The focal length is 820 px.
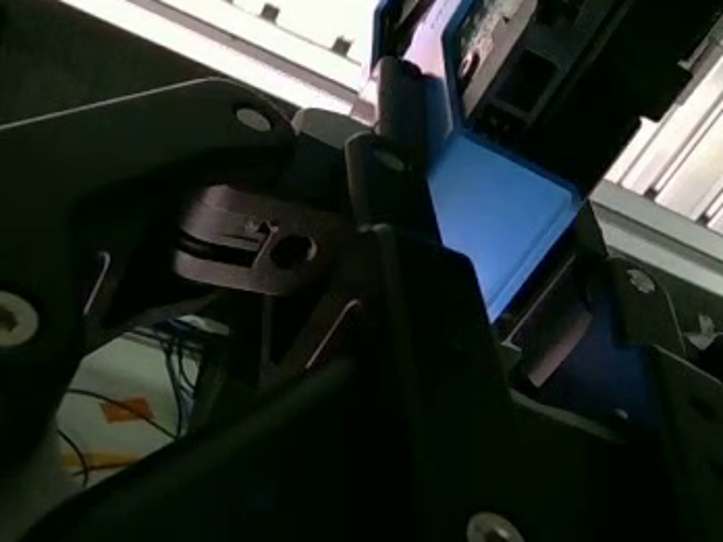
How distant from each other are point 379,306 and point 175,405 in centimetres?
148.2

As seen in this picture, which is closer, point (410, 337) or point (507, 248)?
point (410, 337)

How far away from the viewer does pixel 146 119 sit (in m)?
0.101

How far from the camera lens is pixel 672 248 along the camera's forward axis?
0.486 metres

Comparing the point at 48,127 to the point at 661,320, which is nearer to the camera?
the point at 48,127

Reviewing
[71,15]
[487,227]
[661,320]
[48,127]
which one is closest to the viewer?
[48,127]

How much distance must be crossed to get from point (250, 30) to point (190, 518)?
379mm

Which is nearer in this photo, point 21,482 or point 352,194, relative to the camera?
point 21,482

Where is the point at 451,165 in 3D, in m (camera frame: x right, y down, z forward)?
(0.015, -0.017, 0.133)

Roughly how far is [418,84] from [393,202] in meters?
0.056

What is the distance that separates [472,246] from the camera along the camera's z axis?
5.54 inches

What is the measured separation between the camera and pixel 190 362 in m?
1.442

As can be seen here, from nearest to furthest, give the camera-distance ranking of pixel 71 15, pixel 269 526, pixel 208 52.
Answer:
pixel 269 526, pixel 208 52, pixel 71 15

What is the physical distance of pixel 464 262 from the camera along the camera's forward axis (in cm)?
9.8

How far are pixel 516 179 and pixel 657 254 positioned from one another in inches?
15.26

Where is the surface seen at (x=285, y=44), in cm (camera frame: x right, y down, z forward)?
(-3.9, -11.7, 41.8)

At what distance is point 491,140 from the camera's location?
13.2 centimetres

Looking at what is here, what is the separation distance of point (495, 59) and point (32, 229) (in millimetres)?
80

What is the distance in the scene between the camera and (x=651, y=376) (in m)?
0.097

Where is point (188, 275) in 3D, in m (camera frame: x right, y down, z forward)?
(-0.023, 0.000, 0.112)

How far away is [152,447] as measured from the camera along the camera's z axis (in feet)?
5.166

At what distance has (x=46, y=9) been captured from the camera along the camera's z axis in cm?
124.6

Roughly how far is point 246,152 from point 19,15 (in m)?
1.310
